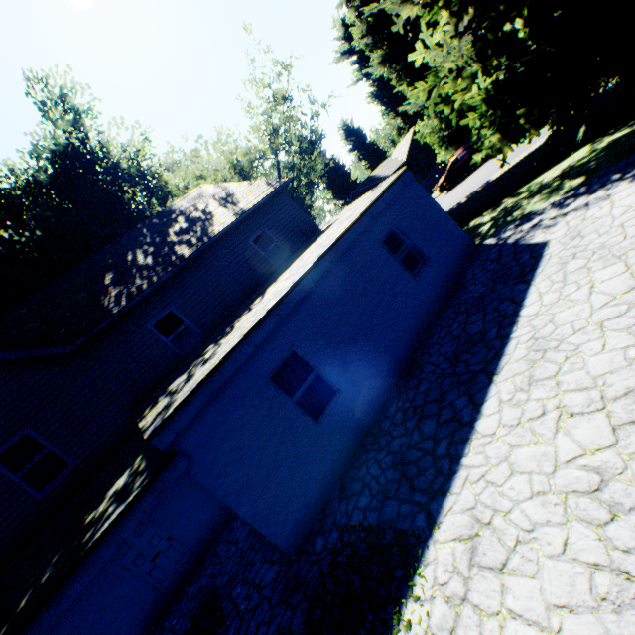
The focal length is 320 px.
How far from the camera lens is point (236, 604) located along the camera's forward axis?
243 inches

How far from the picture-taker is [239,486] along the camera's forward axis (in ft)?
19.1

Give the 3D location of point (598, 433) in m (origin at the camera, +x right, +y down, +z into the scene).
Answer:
(2.96, 1.22, 3.35)

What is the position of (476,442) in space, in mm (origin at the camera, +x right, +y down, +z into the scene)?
(2265, 1771, 4516)

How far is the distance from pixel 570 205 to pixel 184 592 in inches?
543

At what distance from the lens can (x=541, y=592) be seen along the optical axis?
2.76 m

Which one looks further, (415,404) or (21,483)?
(21,483)

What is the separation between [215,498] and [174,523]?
126 centimetres

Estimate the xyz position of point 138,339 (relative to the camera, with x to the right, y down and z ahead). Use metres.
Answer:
(-5.82, 0.73, 10.31)

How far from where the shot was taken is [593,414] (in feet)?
11.6

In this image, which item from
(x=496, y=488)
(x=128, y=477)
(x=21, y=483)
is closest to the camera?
(x=496, y=488)

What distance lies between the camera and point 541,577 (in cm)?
284

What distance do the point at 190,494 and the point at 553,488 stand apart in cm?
969

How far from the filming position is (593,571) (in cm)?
260

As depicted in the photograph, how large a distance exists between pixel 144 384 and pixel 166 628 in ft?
20.3

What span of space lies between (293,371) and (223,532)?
19.6ft

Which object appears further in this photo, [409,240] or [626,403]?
[409,240]

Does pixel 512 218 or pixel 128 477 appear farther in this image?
pixel 512 218

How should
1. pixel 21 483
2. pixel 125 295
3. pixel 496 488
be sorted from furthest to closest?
1. pixel 125 295
2. pixel 21 483
3. pixel 496 488

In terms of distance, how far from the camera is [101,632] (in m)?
8.11

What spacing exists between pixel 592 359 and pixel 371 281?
507cm

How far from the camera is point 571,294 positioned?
17.1 ft

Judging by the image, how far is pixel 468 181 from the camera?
67.6 feet
